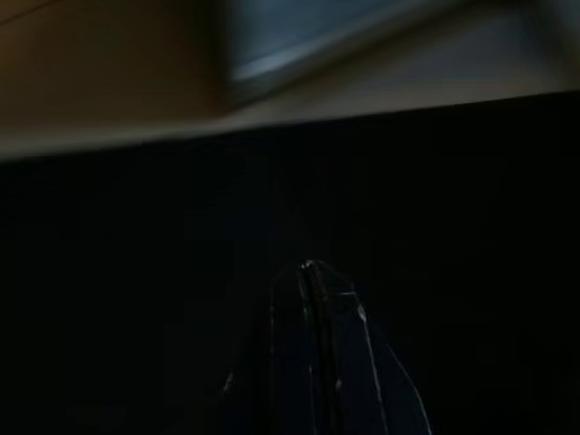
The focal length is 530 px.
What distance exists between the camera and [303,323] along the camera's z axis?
0.082 metres

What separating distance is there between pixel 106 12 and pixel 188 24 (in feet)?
0.425

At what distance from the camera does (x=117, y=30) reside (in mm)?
801

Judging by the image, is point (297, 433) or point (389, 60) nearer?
point (297, 433)

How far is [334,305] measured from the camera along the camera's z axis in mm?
81

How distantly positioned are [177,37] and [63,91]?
0.191m

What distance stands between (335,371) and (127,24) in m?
0.837

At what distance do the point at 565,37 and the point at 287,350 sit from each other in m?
0.918

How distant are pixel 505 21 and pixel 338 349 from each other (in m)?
0.897

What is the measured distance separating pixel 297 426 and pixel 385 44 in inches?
31.74

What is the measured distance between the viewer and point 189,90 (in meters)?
0.778

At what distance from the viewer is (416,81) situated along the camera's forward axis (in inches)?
31.32

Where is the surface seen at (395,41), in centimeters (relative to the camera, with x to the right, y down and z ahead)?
(16.2, -27.1, 81.2)

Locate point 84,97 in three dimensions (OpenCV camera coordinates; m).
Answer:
(-0.307, -0.179, 0.773)

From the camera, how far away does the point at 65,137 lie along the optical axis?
0.757 m

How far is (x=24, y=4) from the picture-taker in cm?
80.4

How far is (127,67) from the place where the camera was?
787 millimetres

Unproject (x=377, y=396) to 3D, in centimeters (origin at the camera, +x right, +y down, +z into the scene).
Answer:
(1.2, 2.4, 7.1)

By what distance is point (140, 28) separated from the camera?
2.632 feet

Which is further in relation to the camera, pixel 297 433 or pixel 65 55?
pixel 65 55

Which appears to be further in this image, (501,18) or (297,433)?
(501,18)
